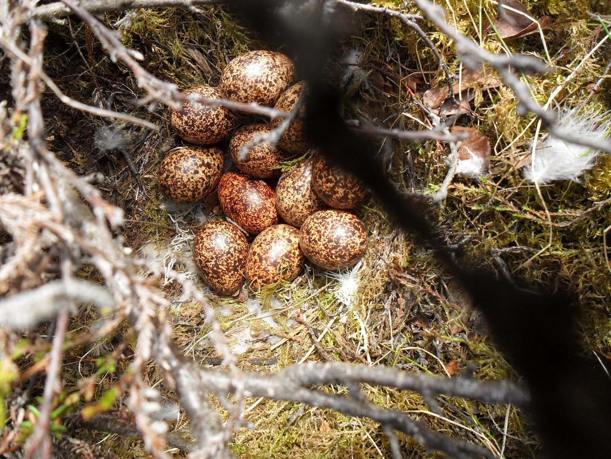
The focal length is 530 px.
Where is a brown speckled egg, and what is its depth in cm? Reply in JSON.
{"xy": [257, 77], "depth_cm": 29.1}
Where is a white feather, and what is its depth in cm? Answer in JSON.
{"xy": [347, 284], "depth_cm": 29.5}
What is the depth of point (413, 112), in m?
0.273
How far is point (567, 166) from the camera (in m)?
0.245
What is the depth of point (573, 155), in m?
0.245
